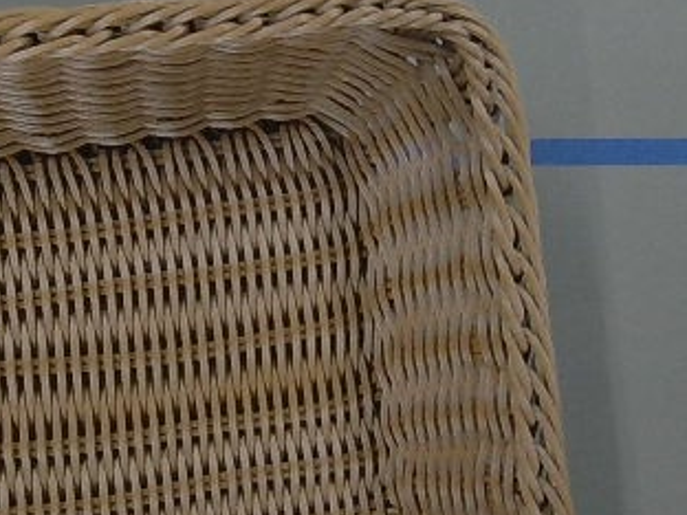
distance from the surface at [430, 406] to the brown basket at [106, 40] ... 155 millimetres.
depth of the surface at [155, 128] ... 336 millimetres.
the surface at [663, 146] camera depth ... 402 millimetres.
